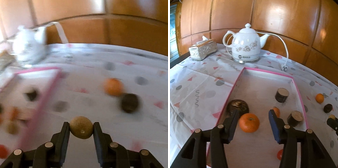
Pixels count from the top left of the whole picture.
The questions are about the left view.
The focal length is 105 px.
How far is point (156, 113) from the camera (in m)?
0.173
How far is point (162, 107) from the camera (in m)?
0.179
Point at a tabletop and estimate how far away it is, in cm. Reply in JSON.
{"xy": [159, 111], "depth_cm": 17.5}
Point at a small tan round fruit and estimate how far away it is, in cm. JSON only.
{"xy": [81, 129], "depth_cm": 9.9}
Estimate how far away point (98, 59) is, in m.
0.347
